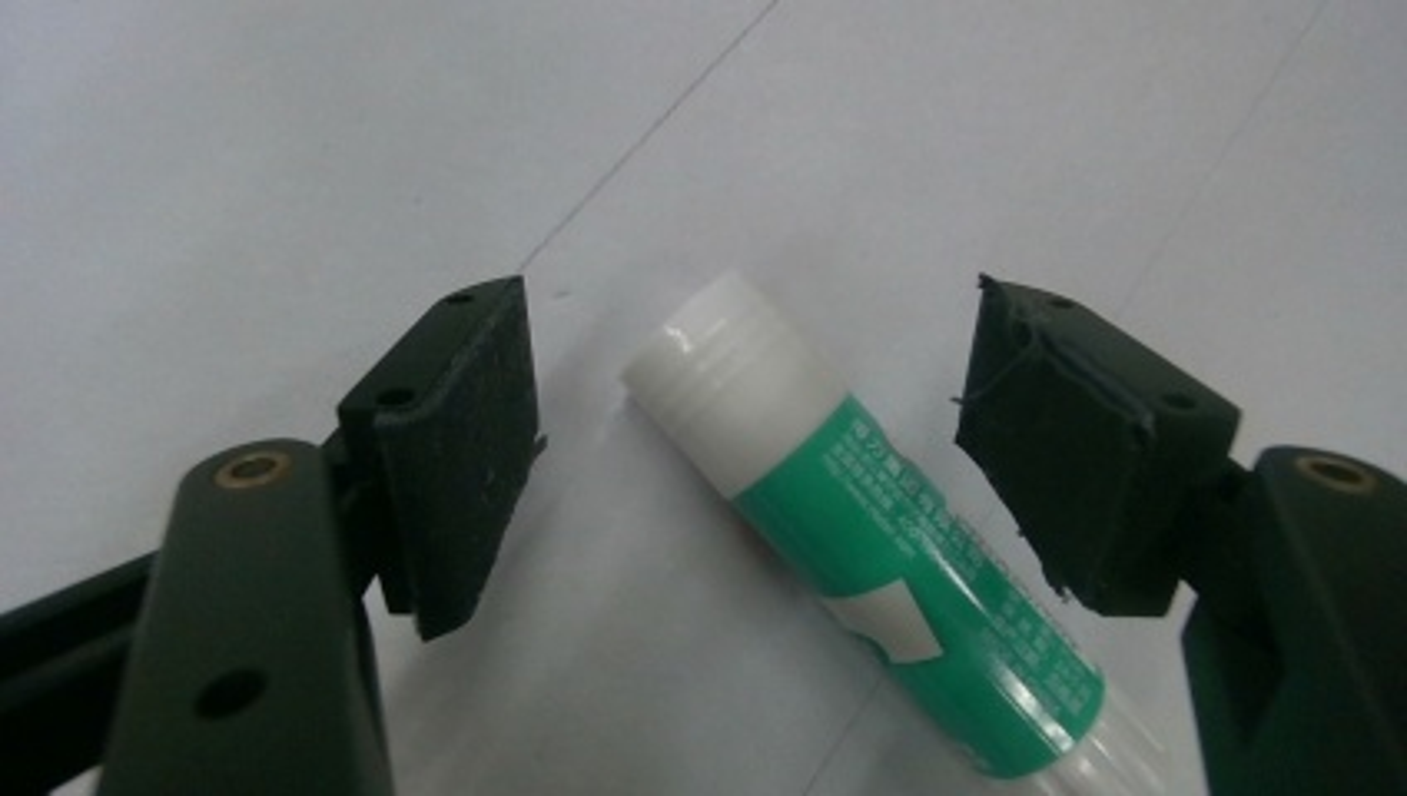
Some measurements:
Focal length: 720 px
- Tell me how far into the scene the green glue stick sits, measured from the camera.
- approx. 4.1 inches
